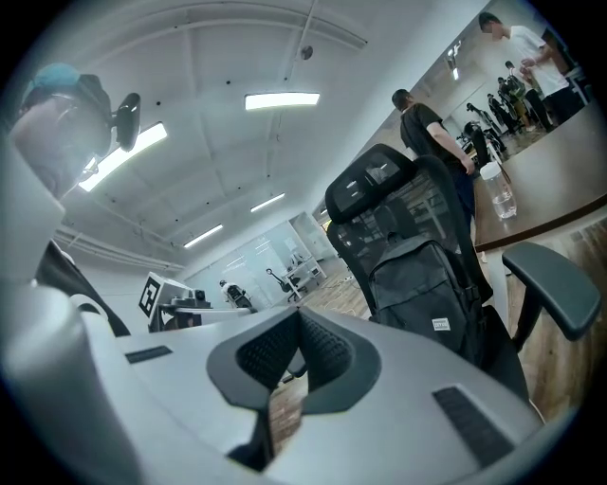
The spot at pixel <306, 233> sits 5.35 meters from the camera.
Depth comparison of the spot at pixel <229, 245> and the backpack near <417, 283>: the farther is the spot at pixel <229, 245>.
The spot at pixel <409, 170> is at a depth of 0.38 meters.
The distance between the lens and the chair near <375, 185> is 0.48 meters.
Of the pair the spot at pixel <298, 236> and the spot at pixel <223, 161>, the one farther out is the spot at pixel <298, 236>.
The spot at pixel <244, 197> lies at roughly 4.57 meters from the camera.
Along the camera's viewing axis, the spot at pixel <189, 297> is 0.19 meters out.
